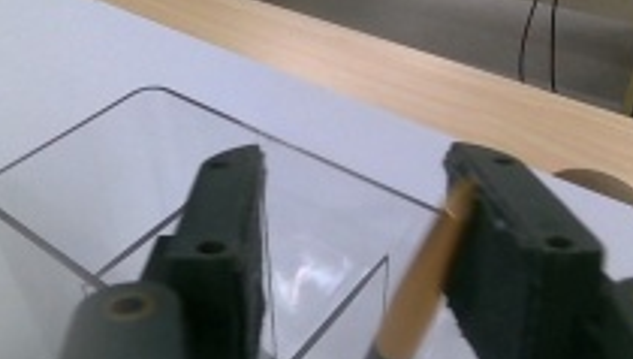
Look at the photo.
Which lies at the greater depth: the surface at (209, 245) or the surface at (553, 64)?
the surface at (553, 64)
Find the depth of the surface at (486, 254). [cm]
approximately 8 cm
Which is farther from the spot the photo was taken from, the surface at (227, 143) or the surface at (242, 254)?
the surface at (227, 143)
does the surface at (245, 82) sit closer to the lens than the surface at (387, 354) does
no
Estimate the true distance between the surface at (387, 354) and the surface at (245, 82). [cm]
approximately 31 cm
